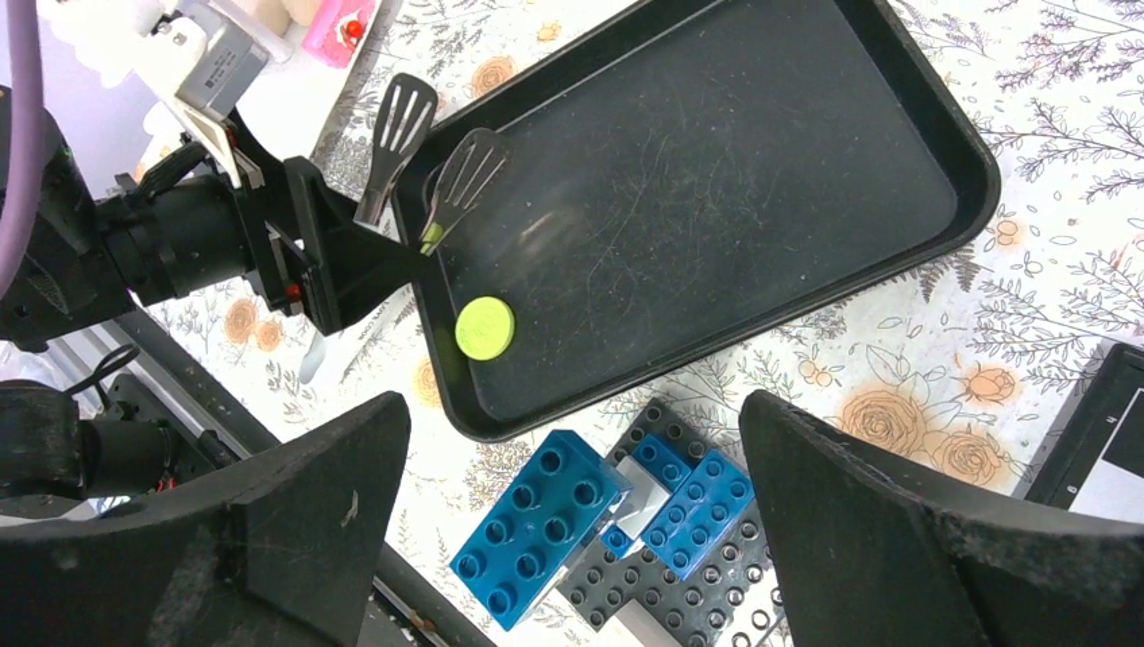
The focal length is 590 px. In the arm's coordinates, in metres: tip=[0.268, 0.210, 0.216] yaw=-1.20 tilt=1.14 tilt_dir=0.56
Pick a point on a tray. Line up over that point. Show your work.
Tray: pixel (752, 165)
Going straight down, the gripper lands at: (719, 436)
Offset right in the image ≈ 0.031 m
Offset up in the image ≈ 0.165 m
Image right, in the arm's axes = (cos(yaw), sin(yaw)) = (cos(-1.20), sin(-1.20)) = (0.362, -0.932)
Image up, in the arm's axes = (-sin(yaw), cos(yaw)) = (0.932, 0.362)
Move = offset right · image right + offset up · image up = 0.031 · (0.362, -0.932) + 0.165 · (0.932, 0.362) = (0.165, 0.031) m
New position = tip + move = (0.268, 0.210) + (0.165, 0.031) = (0.433, 0.241) m
Distance to move = √(0.165² + 0.031²) = 0.168 m
Lined up before moving (within 0.02 m)? 0.168 ≥ 0.02, so no
